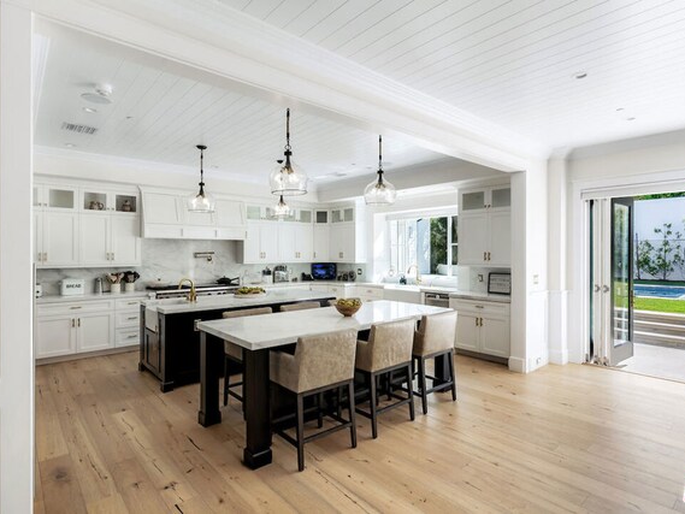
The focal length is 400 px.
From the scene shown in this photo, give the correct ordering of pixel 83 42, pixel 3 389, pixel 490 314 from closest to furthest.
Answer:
pixel 3 389, pixel 83 42, pixel 490 314

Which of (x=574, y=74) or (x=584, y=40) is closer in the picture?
(x=584, y=40)

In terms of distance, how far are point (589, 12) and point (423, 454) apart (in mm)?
2993

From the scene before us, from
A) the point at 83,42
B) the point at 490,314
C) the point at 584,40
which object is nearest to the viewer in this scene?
the point at 83,42

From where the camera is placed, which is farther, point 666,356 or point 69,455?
point 666,356

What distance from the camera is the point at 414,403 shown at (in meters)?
3.83

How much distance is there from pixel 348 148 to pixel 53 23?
354cm

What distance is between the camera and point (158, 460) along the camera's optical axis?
2.85m

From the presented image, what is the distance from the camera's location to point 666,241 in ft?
33.2

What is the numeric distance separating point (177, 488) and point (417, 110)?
3.24 metres

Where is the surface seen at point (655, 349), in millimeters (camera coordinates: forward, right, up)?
(5873, 4749, -1406)

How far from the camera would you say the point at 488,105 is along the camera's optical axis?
357 centimetres

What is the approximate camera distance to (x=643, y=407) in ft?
12.0

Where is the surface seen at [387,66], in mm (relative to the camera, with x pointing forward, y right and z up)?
(2842, 322, 1362)

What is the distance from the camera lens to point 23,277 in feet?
5.56

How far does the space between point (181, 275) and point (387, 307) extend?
3950 mm

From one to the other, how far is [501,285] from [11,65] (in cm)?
545

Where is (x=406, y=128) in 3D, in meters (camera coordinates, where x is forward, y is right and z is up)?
(3.27, 0.53, 1.06)

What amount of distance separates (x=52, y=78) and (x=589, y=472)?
4.82 m

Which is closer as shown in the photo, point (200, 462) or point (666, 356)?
point (200, 462)

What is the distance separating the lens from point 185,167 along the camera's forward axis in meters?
6.31

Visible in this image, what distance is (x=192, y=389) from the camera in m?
4.30

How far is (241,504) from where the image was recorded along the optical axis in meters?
2.33
